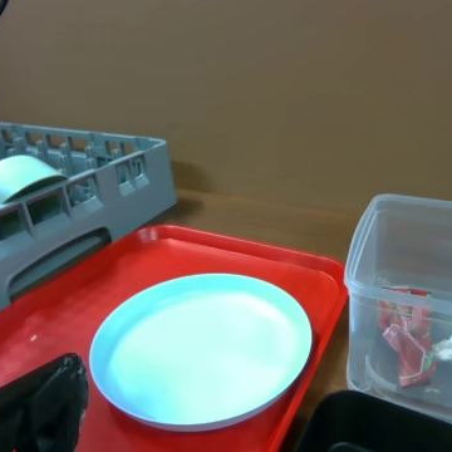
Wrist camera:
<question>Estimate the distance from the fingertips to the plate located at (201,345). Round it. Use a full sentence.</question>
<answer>The separation between the fingertips and the plate located at (201,345) measures 29 centimeters.</answer>
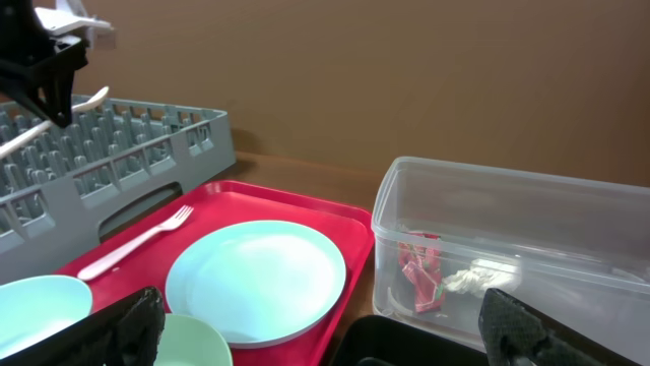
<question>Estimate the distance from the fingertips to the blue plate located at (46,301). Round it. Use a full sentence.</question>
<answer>The separation between the fingertips and the blue plate located at (46,301) measures 34 centimeters.</answer>
